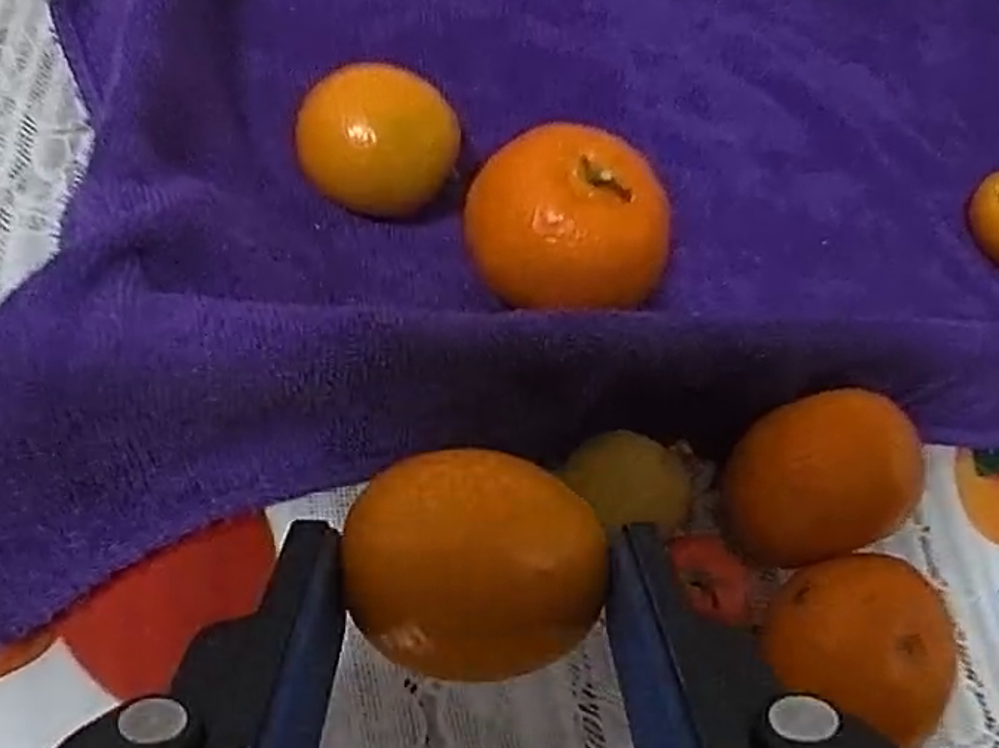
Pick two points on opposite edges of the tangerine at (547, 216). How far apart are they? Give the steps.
True size ~ 4.1 cm
Edge pixels: (464, 216), (669, 216)
Size in the image = 669 - 464 = 205 px
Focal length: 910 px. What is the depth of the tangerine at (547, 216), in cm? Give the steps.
Distance from the camera = focal length * true size / size in the image = 910 * 4.1 / 205 = 18.2 cm
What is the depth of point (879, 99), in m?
0.296
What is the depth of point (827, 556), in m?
0.157
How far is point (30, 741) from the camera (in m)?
0.123
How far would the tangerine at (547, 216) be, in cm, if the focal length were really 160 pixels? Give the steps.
Distance from the camera = focal length * true size / size in the image = 160 * 4.1 / 205 = 3.2 cm
